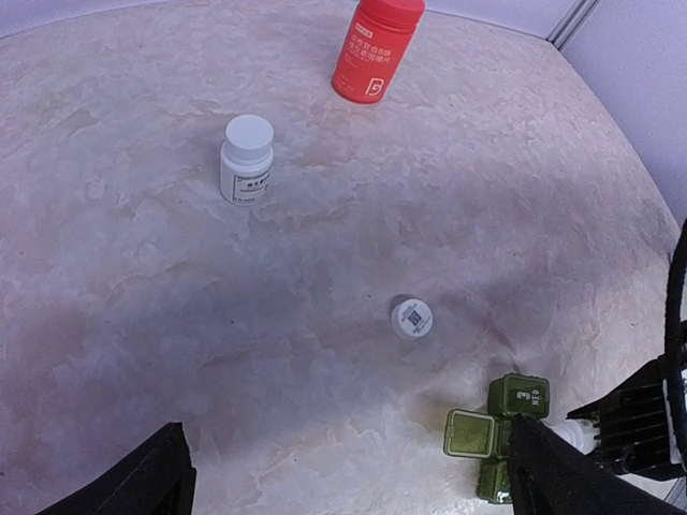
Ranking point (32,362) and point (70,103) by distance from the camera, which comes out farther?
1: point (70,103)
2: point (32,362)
1

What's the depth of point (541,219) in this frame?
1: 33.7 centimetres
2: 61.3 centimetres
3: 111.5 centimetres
1

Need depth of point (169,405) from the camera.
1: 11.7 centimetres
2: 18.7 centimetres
2

